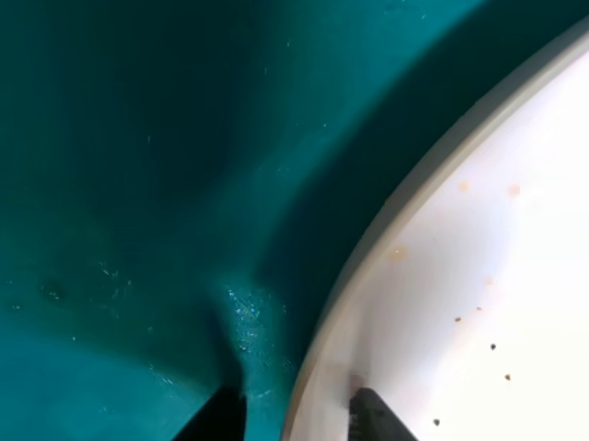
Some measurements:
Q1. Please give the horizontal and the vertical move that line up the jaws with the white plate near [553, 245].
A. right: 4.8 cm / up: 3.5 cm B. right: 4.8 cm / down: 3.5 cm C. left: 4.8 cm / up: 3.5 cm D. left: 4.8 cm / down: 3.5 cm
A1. A.

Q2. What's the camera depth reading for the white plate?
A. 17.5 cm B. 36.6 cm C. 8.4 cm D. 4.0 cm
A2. C.

